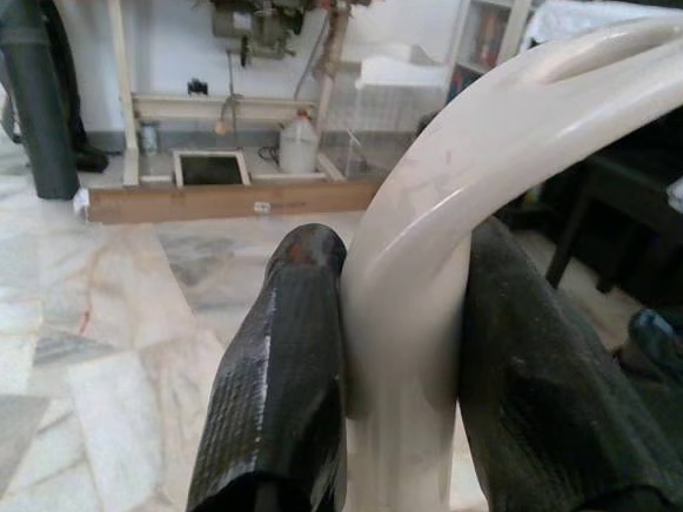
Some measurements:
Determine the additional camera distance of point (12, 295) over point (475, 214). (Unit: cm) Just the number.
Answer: 106.1
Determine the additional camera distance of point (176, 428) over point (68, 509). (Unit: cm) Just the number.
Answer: 13.7
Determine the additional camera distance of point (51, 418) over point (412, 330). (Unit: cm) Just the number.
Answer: 79.8
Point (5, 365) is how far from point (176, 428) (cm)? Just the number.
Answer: 38.8
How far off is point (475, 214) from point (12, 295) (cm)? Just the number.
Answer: 133.4
